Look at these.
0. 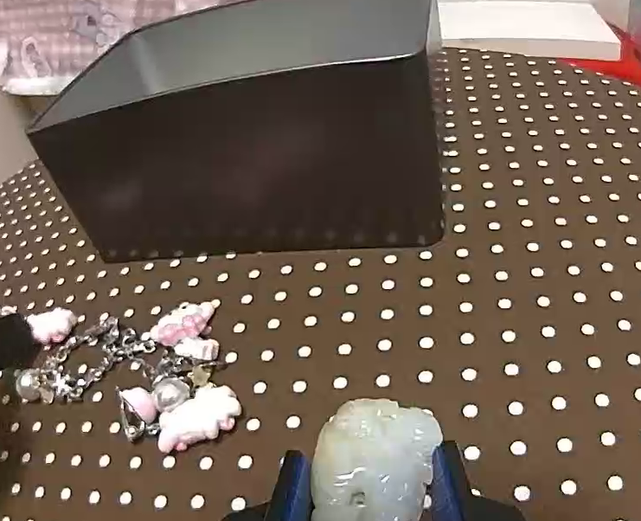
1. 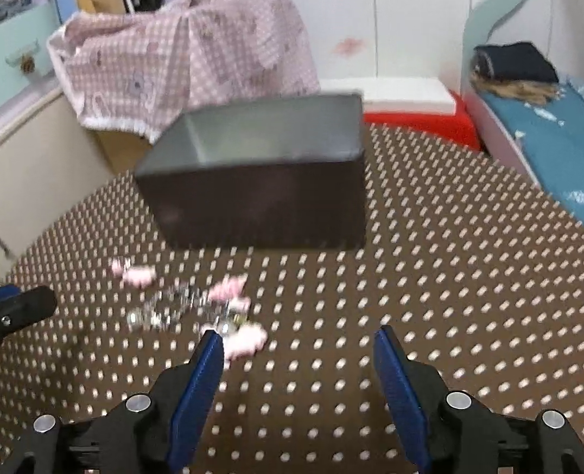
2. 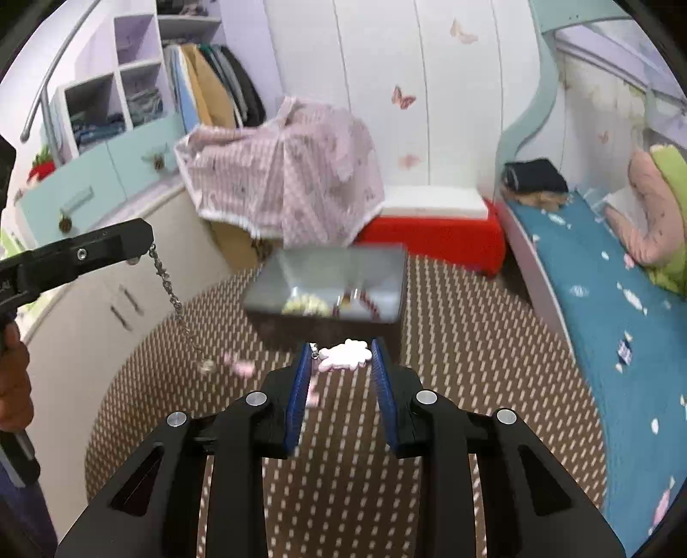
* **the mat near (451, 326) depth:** 25.5 cm
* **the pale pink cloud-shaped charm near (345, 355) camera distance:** 12.5 cm
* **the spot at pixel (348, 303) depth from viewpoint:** 30.0 cm
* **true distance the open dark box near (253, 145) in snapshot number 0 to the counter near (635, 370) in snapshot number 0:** 12.9 cm
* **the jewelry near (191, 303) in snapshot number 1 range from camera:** 19.8 cm
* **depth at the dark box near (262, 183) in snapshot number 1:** 18.3 cm
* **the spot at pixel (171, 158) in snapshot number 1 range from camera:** 23.0 cm
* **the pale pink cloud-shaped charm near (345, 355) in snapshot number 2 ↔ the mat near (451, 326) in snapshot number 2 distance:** 17.2 cm
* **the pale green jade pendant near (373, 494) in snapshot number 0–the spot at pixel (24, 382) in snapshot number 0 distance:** 13.2 cm
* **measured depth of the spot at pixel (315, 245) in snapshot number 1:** 21.3 cm
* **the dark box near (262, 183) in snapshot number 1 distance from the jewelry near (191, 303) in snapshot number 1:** 8.5 cm
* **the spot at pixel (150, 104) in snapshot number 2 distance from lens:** 68.1 cm
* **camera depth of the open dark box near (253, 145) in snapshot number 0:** 16.1 cm
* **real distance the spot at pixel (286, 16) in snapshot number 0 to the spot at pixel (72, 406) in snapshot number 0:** 17.9 cm
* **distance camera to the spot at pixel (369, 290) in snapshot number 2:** 30.3 cm
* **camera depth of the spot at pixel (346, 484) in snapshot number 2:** 15.8 cm
